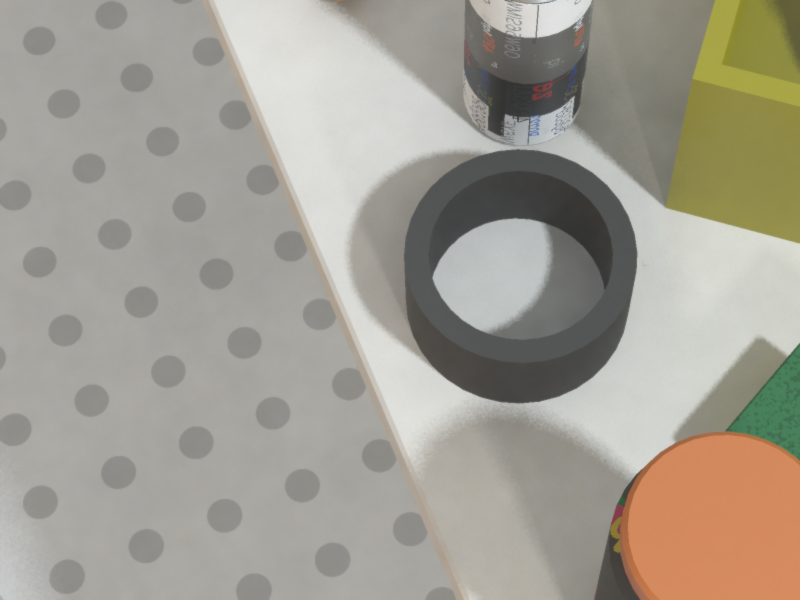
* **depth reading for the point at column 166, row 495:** 164.3 centimeters
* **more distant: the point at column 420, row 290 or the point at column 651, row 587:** The point at column 420, row 290
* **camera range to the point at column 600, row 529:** 96.9 centimeters
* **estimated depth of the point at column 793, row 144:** 93.7 centimeters
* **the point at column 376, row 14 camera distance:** 106.4 centimeters
